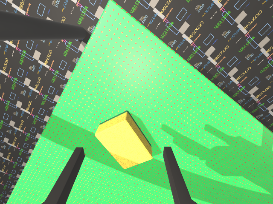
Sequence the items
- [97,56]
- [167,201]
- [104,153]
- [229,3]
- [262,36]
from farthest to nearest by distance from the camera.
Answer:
1. [262,36]
2. [229,3]
3. [167,201]
4. [104,153]
5. [97,56]

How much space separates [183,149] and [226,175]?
0.493ft

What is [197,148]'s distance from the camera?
1.010 ft

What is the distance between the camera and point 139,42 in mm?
215

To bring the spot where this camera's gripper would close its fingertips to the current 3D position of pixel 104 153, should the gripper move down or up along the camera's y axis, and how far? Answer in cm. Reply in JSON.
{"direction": "down", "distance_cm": 7.8}

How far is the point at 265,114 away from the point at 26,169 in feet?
5.80

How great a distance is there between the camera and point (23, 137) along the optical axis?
57.54 inches

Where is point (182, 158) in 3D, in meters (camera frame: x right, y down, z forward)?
(0.111, 0.135, 0.322)

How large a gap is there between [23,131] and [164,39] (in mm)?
1677

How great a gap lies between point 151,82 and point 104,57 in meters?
0.09

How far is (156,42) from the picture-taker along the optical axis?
0.702ft

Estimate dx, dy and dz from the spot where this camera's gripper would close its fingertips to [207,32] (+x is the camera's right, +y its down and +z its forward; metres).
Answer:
(0.536, -0.559, 0.861)

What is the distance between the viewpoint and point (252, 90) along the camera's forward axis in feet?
3.84

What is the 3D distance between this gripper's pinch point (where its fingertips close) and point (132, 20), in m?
0.19

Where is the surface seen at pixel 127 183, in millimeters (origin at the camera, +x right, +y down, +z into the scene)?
(-23, 227, 370)

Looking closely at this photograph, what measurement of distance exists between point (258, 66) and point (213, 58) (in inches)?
14.91

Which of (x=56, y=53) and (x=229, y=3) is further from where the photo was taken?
(x=56, y=53)

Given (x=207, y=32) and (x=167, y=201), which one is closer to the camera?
(x=167, y=201)

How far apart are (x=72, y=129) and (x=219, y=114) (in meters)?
0.31

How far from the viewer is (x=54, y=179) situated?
0.37 m

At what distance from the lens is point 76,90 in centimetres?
25.4

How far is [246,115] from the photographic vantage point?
267mm

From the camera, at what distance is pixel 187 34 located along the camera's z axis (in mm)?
996

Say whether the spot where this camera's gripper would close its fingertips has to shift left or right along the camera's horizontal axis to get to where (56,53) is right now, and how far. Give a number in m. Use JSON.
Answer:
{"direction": "left", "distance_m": 0.632}

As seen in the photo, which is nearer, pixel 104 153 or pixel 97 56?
pixel 97 56

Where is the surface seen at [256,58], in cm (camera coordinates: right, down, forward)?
(94.9, -34.2, 105.7)

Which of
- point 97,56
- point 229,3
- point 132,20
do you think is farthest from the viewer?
point 229,3
